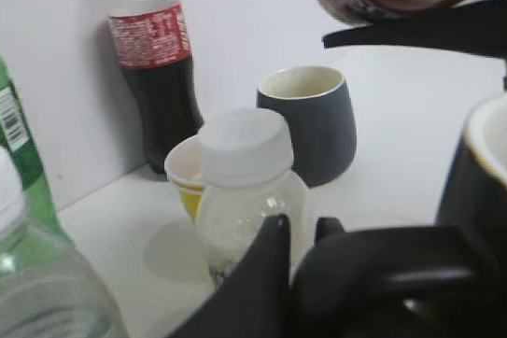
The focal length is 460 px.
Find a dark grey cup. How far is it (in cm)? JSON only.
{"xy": [309, 119], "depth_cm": 37.1}
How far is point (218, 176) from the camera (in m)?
0.176
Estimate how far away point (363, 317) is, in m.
0.073
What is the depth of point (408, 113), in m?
0.498
